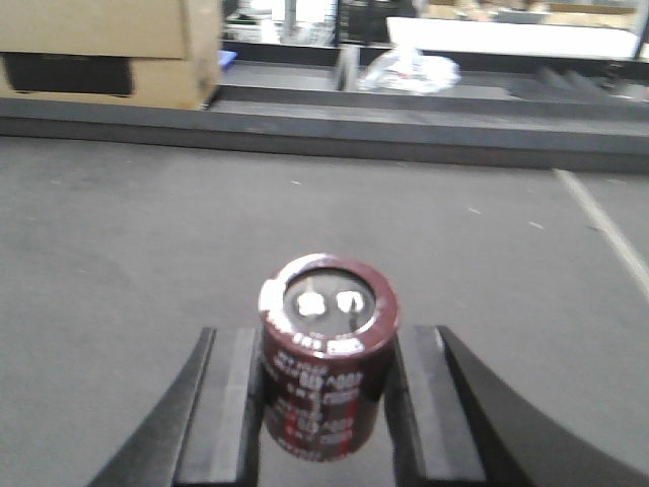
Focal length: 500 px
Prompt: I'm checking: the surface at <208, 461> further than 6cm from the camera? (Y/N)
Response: Y

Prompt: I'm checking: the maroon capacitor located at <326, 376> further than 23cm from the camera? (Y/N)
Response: N

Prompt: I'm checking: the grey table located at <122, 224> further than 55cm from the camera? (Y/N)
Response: Y

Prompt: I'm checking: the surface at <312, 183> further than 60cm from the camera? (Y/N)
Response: Y

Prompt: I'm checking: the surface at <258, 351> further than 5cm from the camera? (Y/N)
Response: Y

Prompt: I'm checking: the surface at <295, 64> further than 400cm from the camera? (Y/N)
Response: N

